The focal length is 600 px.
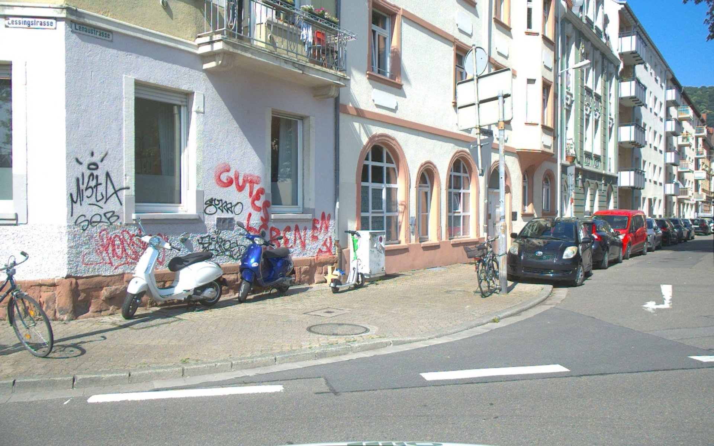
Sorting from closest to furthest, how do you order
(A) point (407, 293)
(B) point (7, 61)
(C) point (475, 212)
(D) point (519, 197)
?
(B) point (7, 61) < (A) point (407, 293) < (C) point (475, 212) < (D) point (519, 197)

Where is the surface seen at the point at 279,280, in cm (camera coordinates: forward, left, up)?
(1113, 155, -108)

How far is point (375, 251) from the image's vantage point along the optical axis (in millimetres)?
13767

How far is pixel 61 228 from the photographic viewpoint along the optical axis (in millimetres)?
8441

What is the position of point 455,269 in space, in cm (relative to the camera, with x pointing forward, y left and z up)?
(1723, -265, -137)

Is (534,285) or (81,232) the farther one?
(534,285)

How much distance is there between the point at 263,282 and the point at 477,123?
18.2 ft

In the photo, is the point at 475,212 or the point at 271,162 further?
the point at 475,212

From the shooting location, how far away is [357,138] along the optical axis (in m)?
14.4

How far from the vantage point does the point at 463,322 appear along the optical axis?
353 inches

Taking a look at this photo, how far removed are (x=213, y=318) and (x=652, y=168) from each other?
49.4 metres

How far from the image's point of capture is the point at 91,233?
8.77m

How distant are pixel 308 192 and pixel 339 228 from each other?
1166mm

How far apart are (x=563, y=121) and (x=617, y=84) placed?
41.6 feet

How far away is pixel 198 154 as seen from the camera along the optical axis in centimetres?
1044

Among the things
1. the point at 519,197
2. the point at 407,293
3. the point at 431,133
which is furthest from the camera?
the point at 519,197

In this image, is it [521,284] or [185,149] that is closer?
[185,149]

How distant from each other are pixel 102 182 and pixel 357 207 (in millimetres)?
6664

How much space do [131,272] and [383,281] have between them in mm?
6140

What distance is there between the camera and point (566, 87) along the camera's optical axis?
98.2ft

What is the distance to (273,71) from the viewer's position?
11.6 metres

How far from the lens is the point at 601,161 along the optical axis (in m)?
35.4

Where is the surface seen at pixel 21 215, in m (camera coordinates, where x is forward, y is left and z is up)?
(8.38, 4.77, 0.05)
